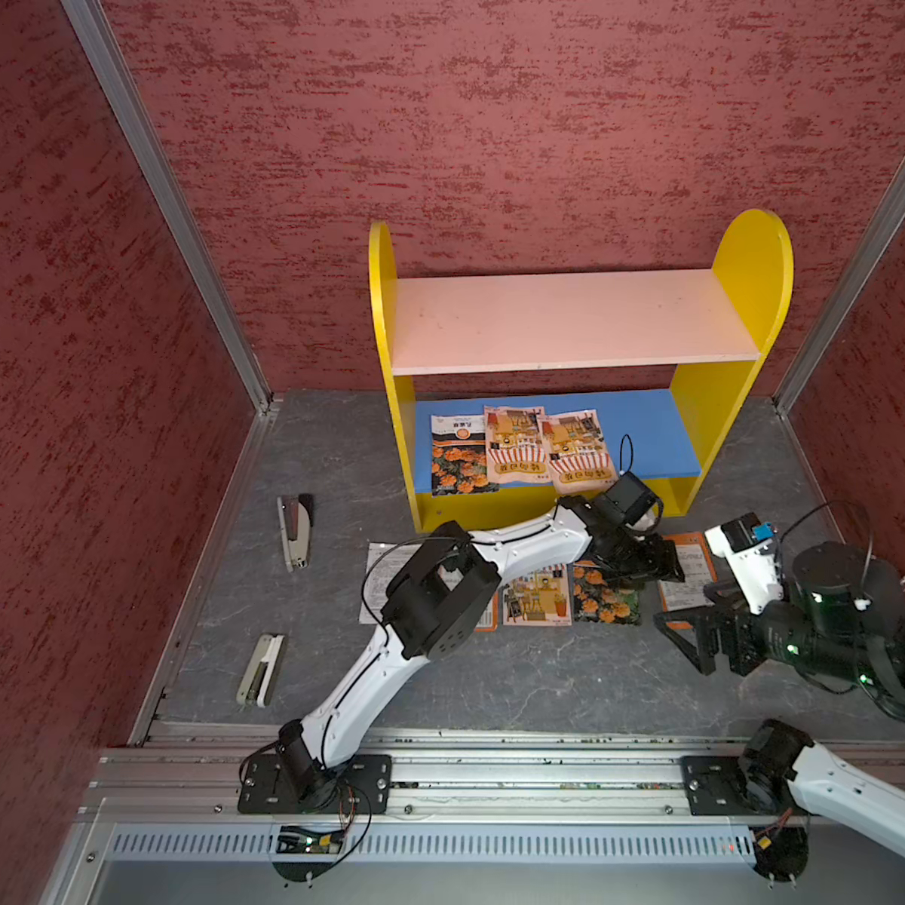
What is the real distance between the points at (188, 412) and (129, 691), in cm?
46.1
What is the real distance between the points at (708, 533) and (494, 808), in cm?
49.5
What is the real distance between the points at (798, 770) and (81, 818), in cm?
92.2
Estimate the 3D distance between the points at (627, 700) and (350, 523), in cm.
56.9
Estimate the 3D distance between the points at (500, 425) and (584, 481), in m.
0.19
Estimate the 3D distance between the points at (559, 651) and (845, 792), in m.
0.40
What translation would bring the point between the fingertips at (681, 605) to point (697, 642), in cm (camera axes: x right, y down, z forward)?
-1.6, 0.7, -9.7
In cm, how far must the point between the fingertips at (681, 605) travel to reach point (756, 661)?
10.5
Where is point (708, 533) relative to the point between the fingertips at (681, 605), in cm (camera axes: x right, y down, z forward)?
0.8, -9.3, -6.1
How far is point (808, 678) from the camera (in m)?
0.53
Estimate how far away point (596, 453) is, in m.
0.95
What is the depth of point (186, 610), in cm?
97.0
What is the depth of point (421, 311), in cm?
77.0
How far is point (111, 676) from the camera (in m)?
0.79
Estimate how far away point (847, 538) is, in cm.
106.5
